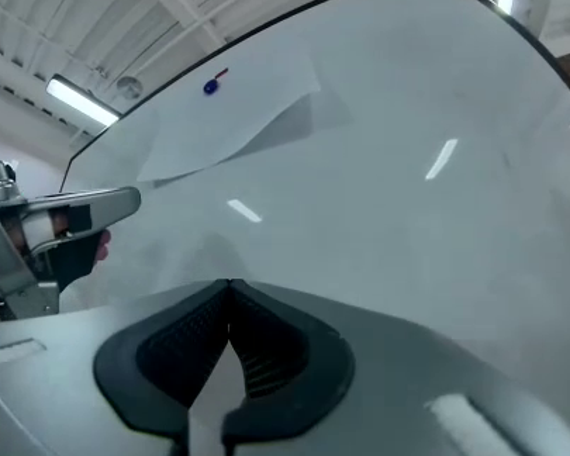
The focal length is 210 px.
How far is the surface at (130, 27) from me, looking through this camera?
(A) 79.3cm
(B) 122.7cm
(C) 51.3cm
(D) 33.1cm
A
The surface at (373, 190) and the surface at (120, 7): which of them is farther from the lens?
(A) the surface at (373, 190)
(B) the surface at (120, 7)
B
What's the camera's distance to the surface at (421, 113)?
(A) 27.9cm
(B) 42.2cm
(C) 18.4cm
C
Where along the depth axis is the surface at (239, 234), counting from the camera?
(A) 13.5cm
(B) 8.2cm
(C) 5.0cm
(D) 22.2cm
D
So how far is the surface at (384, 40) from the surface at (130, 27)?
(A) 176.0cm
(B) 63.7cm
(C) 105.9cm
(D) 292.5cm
A
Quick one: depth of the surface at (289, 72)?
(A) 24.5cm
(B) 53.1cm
A
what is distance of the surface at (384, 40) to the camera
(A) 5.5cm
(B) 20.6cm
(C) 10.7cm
B
